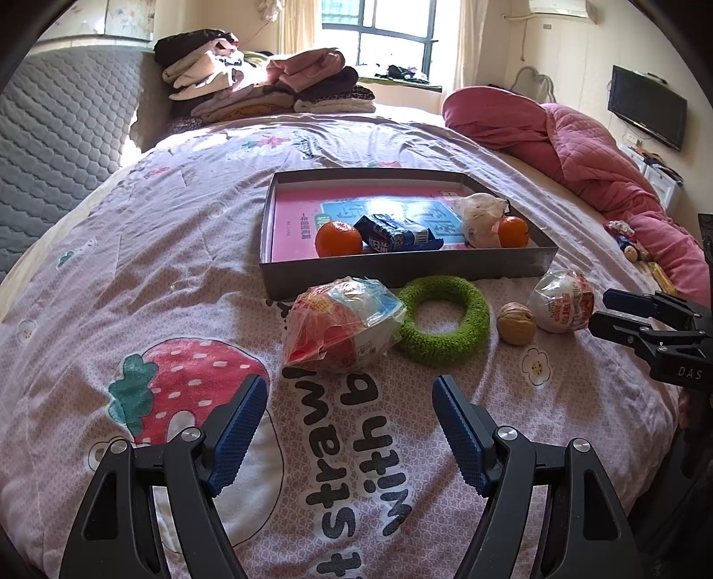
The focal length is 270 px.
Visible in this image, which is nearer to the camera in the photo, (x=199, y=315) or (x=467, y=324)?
(x=467, y=324)

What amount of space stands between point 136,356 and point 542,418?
0.285m

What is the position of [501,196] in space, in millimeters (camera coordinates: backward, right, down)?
(-403, 260, -190)

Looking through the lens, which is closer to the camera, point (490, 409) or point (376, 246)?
point (490, 409)

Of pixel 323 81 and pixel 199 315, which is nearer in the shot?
pixel 199 315

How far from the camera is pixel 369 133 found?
624mm

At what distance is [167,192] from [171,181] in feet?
0.182

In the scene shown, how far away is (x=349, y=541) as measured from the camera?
0.097m

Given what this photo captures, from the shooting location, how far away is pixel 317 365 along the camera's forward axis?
5.53 inches

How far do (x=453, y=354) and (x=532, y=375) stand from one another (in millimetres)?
75

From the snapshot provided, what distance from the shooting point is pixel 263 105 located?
956 mm

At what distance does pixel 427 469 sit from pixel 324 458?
5.6cm

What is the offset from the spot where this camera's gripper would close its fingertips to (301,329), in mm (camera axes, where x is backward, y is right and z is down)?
(-1, -24, -23)

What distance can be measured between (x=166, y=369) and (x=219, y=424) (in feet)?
0.342

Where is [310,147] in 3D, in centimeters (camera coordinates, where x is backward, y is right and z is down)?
(-50.5, -8.7, -33.3)

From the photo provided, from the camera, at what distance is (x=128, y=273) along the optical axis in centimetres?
21.2

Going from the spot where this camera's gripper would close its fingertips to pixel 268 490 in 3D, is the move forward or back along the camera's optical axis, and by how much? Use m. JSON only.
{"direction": "back", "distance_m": 0.019}

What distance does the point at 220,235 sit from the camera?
26.8 centimetres

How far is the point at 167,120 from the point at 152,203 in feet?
3.193

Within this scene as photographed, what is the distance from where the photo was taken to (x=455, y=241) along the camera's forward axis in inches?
10.95

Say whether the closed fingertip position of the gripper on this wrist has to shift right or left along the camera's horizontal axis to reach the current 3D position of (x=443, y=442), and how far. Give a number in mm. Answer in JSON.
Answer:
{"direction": "right", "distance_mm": 51}

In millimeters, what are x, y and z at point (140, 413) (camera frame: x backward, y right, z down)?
(-125, -133, 68)

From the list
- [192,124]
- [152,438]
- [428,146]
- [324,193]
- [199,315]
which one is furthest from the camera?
[192,124]

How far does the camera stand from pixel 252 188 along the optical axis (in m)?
0.357

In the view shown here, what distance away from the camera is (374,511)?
4.26 inches

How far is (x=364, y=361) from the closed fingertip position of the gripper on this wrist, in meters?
0.019

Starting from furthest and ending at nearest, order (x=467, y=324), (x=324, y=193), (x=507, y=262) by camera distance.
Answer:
(x=324, y=193) > (x=507, y=262) > (x=467, y=324)
